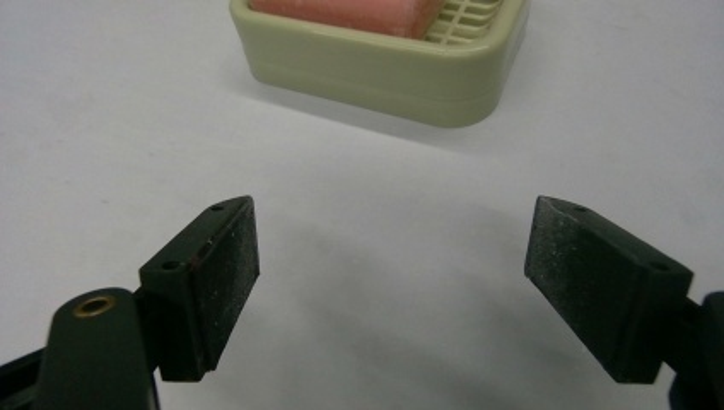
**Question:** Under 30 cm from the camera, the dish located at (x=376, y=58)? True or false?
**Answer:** true

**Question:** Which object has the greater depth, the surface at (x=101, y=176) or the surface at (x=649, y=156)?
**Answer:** the surface at (x=101, y=176)

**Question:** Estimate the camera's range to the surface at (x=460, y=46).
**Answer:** 12.9 cm

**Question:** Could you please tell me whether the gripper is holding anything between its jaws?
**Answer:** No, the jaws are empty.

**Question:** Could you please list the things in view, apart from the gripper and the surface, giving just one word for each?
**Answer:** Soap, dish

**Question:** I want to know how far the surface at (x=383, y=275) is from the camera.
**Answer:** 12.3 cm

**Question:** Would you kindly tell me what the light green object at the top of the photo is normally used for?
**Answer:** It is normally used to hold a bar of soap and let it drain.

